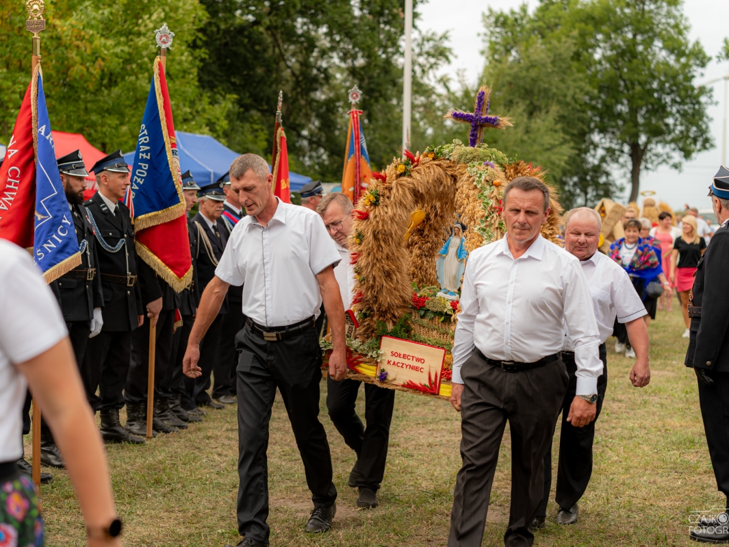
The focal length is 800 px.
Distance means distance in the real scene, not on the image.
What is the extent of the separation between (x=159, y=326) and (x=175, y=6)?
1043 centimetres

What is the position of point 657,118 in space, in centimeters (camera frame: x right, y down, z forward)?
(1762, -935, 4835)

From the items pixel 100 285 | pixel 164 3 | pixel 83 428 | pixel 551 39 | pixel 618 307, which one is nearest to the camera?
pixel 83 428

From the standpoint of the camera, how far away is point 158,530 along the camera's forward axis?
5.23 m

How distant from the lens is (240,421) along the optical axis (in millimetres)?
4893

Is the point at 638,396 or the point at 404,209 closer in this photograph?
the point at 404,209

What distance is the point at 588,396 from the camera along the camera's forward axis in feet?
14.1

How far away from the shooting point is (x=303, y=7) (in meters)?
26.0

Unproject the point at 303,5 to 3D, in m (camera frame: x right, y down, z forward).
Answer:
(-1.97, -8.67, 25.88)

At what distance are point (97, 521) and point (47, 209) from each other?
4.49m

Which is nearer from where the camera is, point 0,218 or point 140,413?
point 0,218

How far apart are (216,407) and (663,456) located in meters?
4.86

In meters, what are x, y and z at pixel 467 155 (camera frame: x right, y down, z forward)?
(0.77, -0.88, 5.93)

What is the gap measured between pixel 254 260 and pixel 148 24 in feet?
39.7

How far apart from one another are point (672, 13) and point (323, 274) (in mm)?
48763

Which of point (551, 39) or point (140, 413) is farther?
point (551, 39)

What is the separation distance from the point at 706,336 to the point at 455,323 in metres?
1.64

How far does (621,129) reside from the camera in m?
48.2

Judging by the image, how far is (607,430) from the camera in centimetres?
824

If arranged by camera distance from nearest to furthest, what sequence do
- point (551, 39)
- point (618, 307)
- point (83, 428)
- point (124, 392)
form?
point (83, 428) < point (618, 307) < point (124, 392) < point (551, 39)

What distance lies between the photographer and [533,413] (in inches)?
170

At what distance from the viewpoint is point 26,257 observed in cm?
192

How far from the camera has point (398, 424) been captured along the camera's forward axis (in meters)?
8.50
